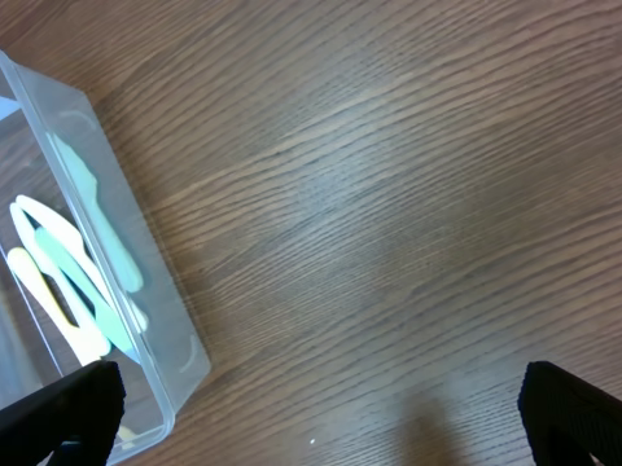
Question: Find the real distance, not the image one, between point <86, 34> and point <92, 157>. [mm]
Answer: about 121 millimeters

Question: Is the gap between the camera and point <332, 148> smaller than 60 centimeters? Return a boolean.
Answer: true

